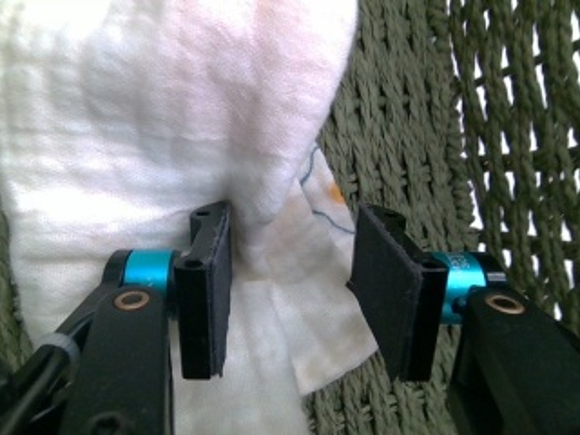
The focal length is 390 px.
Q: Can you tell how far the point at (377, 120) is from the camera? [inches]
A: 5 in
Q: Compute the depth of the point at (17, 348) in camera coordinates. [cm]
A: 9 cm
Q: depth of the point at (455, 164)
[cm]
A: 15 cm
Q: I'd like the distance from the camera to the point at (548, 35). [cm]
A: 11 cm
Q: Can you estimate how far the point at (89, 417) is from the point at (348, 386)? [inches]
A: 4 in
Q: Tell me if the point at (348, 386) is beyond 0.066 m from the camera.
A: Yes
